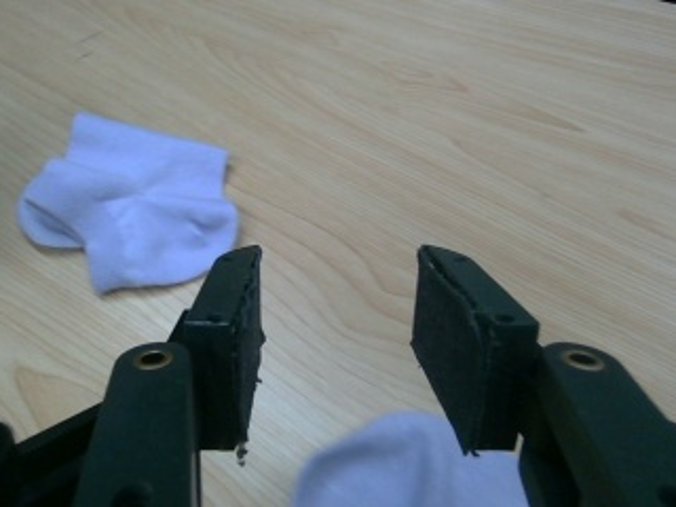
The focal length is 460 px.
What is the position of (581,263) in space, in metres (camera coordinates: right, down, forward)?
(0.109, 0.004, 0.216)

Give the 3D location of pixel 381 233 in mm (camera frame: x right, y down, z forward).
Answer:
(20, -10, 224)

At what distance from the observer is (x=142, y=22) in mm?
349

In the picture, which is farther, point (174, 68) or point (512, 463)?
point (174, 68)

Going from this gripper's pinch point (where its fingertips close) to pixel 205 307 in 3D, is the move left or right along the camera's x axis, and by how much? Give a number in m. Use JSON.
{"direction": "left", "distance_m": 0.021}

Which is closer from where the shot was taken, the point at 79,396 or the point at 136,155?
the point at 79,396

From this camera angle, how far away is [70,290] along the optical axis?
20.0cm

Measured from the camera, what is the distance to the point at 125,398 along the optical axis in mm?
57

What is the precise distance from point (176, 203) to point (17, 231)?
85 mm

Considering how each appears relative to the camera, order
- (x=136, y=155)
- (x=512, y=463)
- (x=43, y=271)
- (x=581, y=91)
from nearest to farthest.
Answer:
(x=512, y=463)
(x=43, y=271)
(x=136, y=155)
(x=581, y=91)

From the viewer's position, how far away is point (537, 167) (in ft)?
0.832

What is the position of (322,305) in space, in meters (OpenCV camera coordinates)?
(-0.007, 0.022, 0.199)

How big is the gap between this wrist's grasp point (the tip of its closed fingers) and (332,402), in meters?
0.078

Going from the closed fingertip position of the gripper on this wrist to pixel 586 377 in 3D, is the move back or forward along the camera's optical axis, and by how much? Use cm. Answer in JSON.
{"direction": "back", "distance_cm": 4.8}

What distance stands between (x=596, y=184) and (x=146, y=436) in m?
0.255

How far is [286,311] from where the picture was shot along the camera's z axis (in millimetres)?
197

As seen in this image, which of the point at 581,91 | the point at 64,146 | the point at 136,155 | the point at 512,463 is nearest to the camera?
the point at 512,463

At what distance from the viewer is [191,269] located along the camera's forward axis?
20.4cm

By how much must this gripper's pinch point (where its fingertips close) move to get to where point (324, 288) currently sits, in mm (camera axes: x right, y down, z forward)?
(-6, 9, 92)

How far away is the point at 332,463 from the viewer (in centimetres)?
15.6

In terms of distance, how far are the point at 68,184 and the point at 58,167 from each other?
0.037ft

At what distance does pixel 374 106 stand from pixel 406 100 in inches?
0.82

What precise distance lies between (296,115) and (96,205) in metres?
0.130

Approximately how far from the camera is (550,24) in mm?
347

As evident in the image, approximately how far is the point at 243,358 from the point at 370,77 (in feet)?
0.875

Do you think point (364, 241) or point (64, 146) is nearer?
point (364, 241)

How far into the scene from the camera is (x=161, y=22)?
34.9 cm
